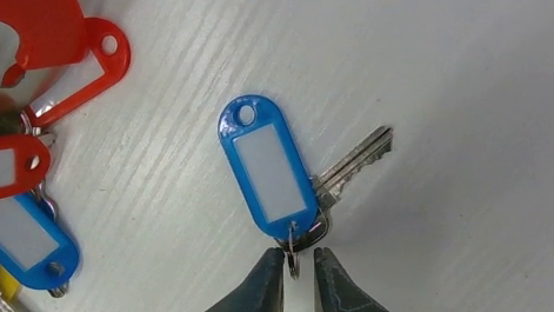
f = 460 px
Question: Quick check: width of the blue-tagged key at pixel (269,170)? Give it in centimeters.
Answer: About 2.1 centimeters

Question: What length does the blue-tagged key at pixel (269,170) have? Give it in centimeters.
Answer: About 4.9 centimeters

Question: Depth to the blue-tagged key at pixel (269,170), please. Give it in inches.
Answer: About 5.9 inches

